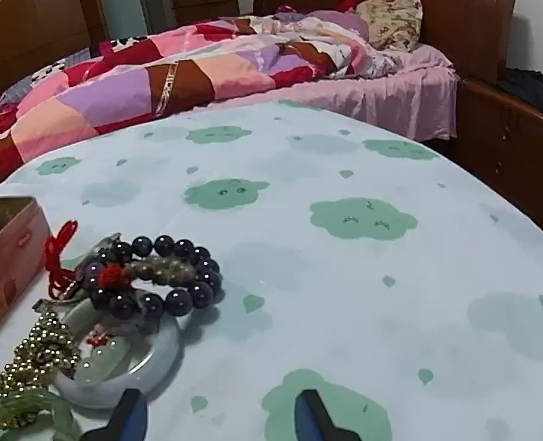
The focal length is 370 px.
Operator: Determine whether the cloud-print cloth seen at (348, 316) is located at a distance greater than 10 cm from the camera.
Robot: yes
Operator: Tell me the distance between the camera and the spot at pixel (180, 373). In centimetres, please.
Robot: 15.5 cm
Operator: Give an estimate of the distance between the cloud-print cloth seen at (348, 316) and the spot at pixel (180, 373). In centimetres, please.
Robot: 8.7 cm
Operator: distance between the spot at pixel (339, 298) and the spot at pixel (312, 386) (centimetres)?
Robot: 5.5 cm
